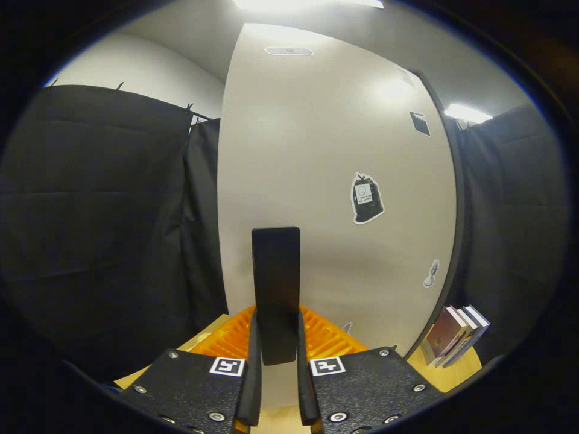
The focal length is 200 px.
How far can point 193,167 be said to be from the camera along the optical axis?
3.144 feet

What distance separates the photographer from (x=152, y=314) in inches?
25.18

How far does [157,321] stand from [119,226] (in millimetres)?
531

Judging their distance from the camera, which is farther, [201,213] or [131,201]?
[201,213]

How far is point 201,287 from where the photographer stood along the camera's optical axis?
87.3 centimetres

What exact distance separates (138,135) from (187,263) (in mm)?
801

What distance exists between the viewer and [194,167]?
0.958 metres

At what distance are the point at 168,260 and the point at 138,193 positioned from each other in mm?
399

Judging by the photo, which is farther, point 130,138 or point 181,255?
point 181,255

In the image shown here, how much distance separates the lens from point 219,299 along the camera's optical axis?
2.839 feet

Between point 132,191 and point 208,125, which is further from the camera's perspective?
point 208,125

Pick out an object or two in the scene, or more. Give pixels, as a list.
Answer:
- black bag-shaped sticker (367, 199)
- small black square sticker (420, 122)
- tall white cabinet door (314, 157)

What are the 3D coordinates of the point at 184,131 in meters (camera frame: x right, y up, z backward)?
(-0.622, 0.602, -0.960)

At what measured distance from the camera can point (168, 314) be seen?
0.715 meters

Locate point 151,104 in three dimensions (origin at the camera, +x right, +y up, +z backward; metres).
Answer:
(-0.739, 0.722, -0.701)

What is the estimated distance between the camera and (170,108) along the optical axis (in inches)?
32.71

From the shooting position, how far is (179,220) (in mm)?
922

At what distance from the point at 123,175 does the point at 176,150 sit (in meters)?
0.380
